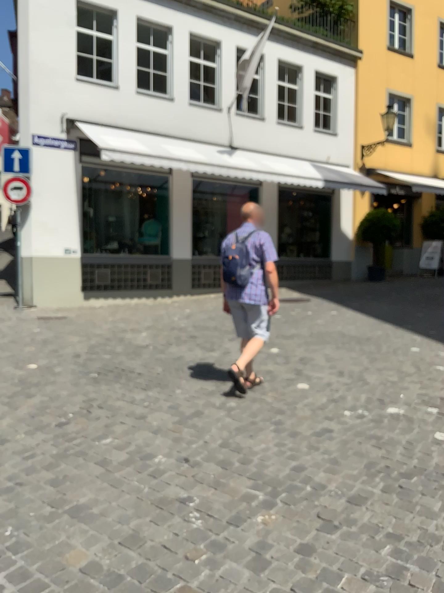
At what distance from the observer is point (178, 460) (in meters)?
3.03

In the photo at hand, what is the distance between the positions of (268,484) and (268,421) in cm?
93

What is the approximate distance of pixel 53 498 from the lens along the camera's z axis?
2617 millimetres

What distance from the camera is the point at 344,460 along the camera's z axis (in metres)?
3.06

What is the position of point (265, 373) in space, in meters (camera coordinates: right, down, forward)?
(0.42, 0.77, 4.91)

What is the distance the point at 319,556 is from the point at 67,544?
1.11m

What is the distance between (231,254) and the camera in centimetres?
421

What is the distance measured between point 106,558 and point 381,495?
1443 millimetres

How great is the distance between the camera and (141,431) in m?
3.49

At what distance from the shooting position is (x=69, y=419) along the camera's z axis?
3.69 metres

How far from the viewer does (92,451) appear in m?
3.17

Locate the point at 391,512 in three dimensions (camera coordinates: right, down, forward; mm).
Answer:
(841, 1086, 2506)

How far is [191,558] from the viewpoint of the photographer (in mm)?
2143

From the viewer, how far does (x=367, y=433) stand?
3.51 m

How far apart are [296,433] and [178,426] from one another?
0.83m

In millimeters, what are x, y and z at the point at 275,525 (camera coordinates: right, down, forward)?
(247, 1090, 2365)
